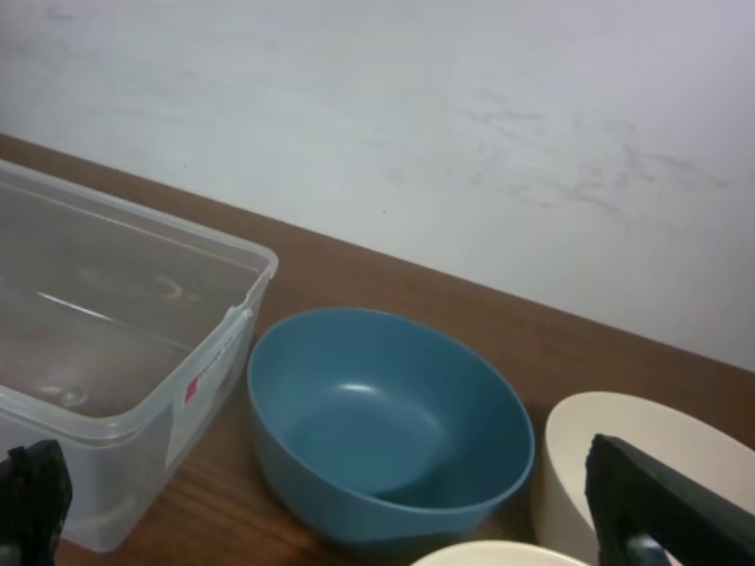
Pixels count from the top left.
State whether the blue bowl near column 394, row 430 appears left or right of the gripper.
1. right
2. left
1.
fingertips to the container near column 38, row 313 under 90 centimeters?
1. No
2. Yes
2.
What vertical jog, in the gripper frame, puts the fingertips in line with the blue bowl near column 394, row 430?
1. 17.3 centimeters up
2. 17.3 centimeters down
2.
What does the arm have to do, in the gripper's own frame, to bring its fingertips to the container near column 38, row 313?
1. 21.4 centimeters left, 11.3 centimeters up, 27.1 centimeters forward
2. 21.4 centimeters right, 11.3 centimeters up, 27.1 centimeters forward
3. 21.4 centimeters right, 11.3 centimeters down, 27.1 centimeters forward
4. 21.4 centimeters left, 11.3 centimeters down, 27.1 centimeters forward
4.
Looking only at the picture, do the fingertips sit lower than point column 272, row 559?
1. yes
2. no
2.
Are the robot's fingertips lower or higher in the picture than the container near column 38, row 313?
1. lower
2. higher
1.
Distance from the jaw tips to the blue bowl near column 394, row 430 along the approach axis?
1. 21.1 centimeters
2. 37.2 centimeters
1.
